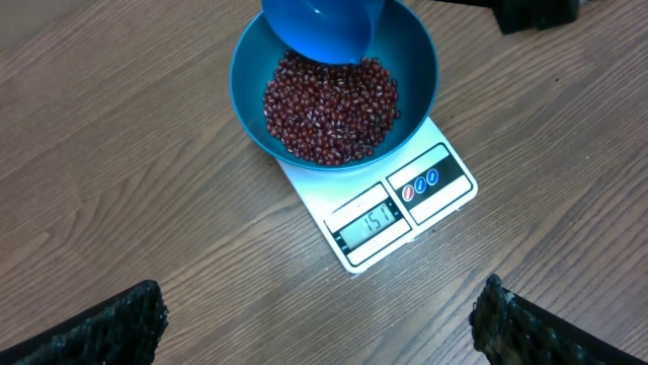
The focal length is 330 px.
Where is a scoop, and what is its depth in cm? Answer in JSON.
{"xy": [327, 28], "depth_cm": 28.9}
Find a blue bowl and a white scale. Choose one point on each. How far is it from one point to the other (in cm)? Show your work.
Blue bowl: at (403, 50), depth ~ 29.9 cm
White scale: at (375, 204), depth ~ 31.9 cm
Offset in the image plane ~ 14.3 cm
Depth offset = 31.9 - 29.9 = 2.0 cm
Total distance = sqrt(offset in the image plane**2 + depth offset**2) = sqrt(14.3**2 + 2.0**2) = 14.4 cm
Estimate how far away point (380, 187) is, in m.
0.321
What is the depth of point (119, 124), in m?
0.382
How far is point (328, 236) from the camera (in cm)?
31.4
